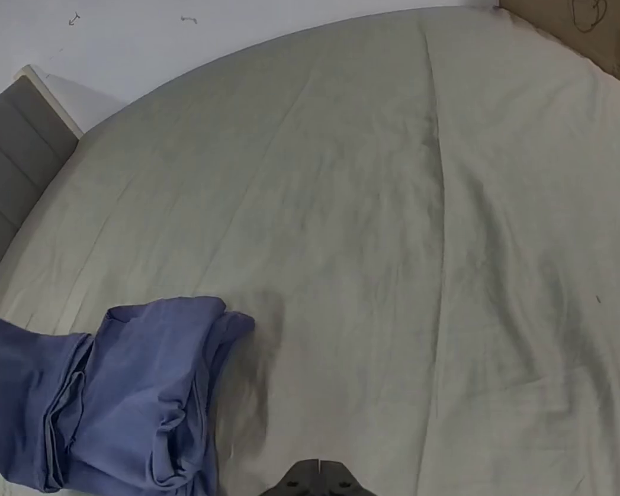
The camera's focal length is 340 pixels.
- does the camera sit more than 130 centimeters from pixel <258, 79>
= nope
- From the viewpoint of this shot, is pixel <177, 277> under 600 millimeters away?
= yep
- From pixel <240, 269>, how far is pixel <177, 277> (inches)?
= 3.1
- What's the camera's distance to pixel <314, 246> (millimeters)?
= 311
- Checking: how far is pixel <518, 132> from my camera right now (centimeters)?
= 34.6
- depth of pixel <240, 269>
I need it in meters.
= 0.321
